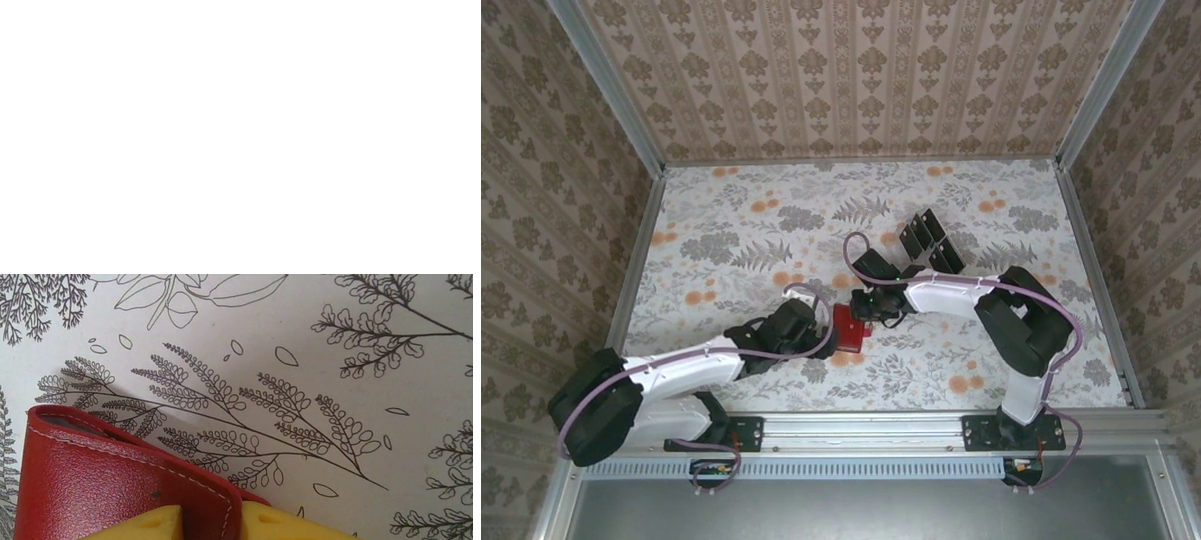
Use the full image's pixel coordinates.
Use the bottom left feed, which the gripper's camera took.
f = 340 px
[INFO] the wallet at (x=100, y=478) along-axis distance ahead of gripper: 0.2 inches
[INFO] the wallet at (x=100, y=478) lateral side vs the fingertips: left
